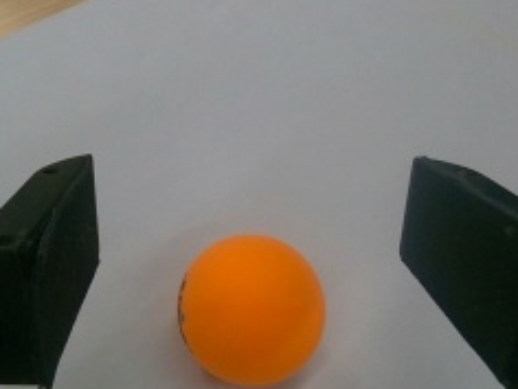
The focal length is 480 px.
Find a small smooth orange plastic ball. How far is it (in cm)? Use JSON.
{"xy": [251, 297], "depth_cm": 11.7}
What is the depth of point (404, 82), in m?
0.224
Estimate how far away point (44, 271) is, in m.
0.073
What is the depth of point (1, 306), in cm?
7.0
